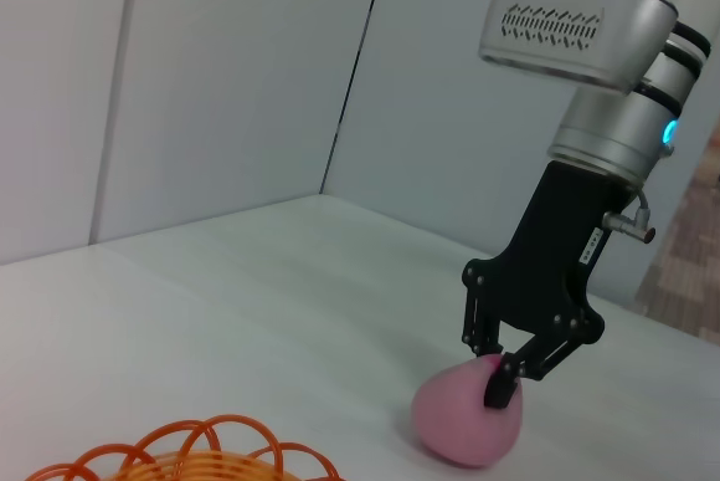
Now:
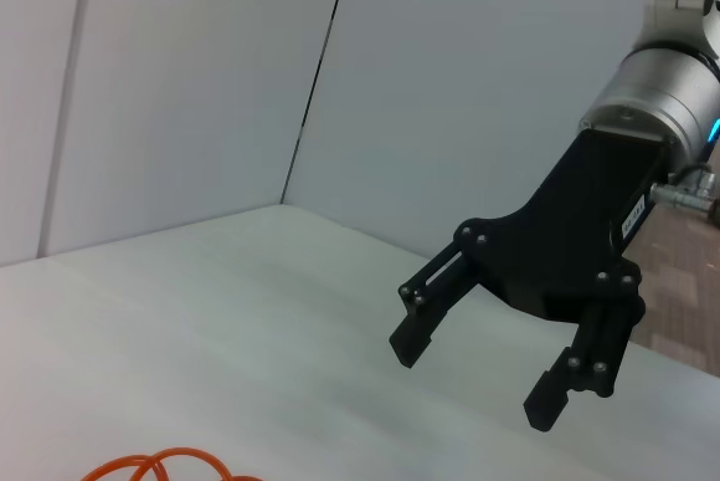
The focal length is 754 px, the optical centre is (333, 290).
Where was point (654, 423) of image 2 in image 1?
[695, 405]
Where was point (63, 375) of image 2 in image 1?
[118, 352]
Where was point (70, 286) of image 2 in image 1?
[121, 271]
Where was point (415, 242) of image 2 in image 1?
[454, 230]
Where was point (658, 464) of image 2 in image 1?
[698, 444]
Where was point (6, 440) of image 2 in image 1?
[67, 410]
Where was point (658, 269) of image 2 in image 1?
[706, 261]
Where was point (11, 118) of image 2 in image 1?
[66, 110]
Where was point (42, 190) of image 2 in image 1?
[95, 179]
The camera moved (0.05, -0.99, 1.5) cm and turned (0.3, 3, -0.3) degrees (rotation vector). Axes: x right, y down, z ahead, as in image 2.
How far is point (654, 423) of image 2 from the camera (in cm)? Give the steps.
Same point in image 1: (695, 405)
Lens distortion: small
With the camera's turn undone = (695, 405) rotated by (-0.3, -3, 0.3) degrees = (647, 408)
Disparity in y = 408 - 423 = -15 px
Pixels from centre = 408 - 290 = 118 px
Depth = (focal length * move down - pixels from centre * move ahead) / disparity = (754 * (-0.99) - 118 * 1.5) / (-15) = (-746.46 - 177) / (-15) = -923.46 / (-15) = 61.6 cm
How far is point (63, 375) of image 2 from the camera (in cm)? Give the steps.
Same point in image 1: (118, 352)
Lens distortion: small
With the camera's turn undone = (118, 352) rotated by (-0.3, -3, 0.3) degrees = (74, 356)
Disparity in y = 356 - 375 = -19 px
Pixels from centre = 356 - 290 = 66 px
Depth = (focal length * move down - pixels from centre * move ahead) / disparity = (754 * (-0.99) - 66 * 1.5) / (-19) = (-746.46 - 99) / (-19) = -845.46 / (-19) = 44.5 cm
